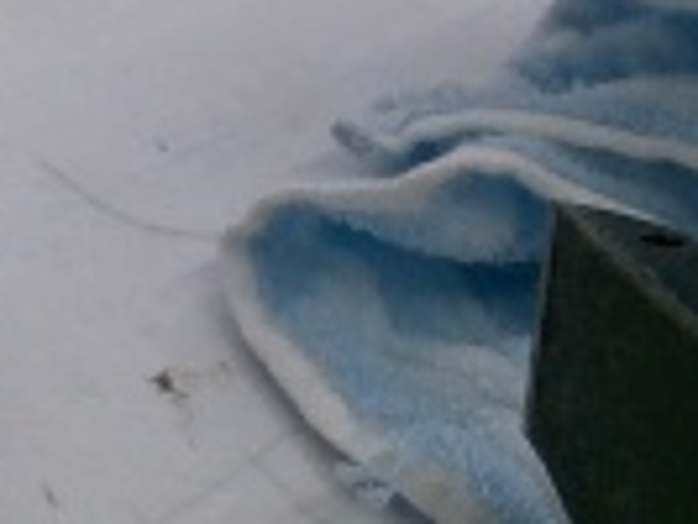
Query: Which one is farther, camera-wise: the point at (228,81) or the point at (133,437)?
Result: The point at (228,81).
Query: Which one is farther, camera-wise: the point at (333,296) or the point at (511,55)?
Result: The point at (511,55).
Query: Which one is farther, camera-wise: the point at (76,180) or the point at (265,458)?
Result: The point at (76,180).
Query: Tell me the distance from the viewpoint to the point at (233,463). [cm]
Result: 16 centimeters.
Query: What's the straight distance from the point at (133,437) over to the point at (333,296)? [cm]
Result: 5 centimeters.
